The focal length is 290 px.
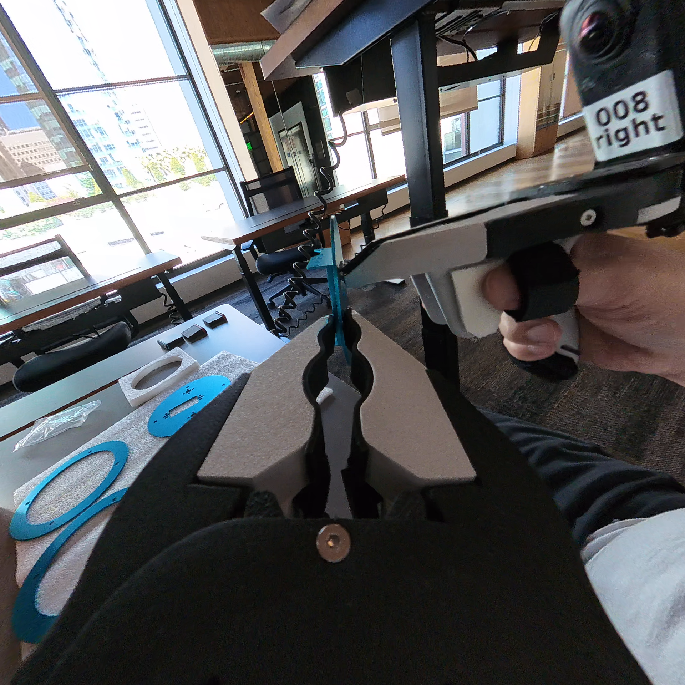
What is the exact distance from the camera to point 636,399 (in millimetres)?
1004

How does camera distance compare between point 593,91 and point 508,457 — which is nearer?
point 508,457

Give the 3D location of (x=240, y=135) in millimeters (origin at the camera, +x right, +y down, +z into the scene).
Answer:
(-954, -1943, 2701)

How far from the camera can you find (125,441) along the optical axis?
385 mm

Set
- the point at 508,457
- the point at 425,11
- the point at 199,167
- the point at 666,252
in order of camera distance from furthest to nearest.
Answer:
the point at 199,167 > the point at 425,11 > the point at 666,252 > the point at 508,457

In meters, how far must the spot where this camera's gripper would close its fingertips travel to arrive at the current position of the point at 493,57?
1.190

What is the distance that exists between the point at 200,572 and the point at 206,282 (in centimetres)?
359.1

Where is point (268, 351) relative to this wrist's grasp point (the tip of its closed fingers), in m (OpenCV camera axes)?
(-0.128, 0.031, 0.344)

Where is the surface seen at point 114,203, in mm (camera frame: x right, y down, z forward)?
(-2202, -1337, 2773)

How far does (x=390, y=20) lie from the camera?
1.438 feet

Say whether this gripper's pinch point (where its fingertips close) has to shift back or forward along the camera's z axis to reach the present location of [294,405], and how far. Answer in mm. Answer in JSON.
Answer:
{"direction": "back", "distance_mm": 70}

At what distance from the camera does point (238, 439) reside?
7.3 centimetres

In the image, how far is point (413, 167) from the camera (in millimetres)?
565

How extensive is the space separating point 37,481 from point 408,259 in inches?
20.45

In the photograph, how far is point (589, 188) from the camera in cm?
12.1

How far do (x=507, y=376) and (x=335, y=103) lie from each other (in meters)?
1.164

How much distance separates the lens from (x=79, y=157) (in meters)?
2.566

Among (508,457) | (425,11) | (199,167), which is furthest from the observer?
(199,167)

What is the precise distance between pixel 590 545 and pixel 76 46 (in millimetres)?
4126

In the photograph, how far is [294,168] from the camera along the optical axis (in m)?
3.160

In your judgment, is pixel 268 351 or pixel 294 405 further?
pixel 268 351

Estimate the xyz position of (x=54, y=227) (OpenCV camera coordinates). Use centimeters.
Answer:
(-260.4, -103.8, 260.1)

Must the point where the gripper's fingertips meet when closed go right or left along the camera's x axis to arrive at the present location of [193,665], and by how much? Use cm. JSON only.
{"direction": "left", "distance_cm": 1.9}

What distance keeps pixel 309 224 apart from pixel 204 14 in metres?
2.558

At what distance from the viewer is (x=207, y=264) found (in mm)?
3321

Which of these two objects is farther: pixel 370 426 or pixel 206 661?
pixel 370 426

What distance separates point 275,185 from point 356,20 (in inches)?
78.70
